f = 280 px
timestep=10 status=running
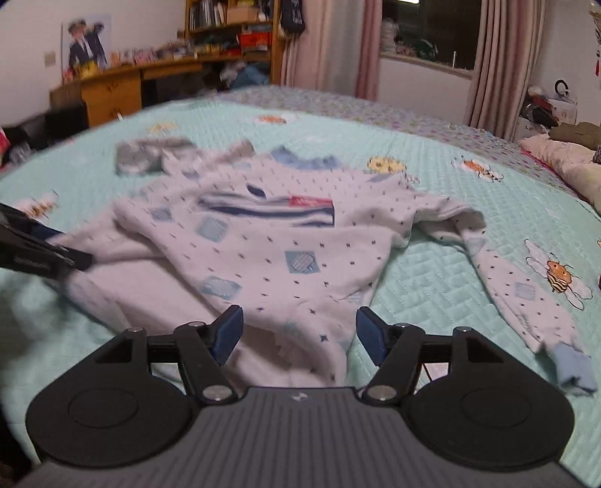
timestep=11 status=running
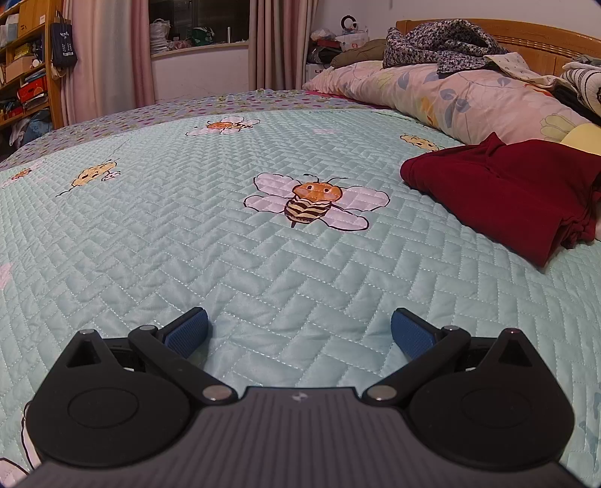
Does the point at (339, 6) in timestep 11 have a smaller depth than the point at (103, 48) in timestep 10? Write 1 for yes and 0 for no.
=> 0
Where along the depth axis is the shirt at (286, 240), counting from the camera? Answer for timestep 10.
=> 25.8cm
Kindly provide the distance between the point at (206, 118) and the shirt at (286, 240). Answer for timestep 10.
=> 65.4cm
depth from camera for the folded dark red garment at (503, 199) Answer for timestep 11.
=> 22.6cm
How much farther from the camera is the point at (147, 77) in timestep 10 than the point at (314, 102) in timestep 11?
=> 40.9cm
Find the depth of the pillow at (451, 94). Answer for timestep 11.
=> 51.7cm
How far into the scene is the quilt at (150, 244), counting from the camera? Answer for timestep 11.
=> 19.7cm
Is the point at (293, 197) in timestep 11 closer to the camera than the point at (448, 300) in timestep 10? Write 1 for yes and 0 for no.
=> 0
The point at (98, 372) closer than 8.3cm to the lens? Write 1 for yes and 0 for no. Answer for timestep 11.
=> 1
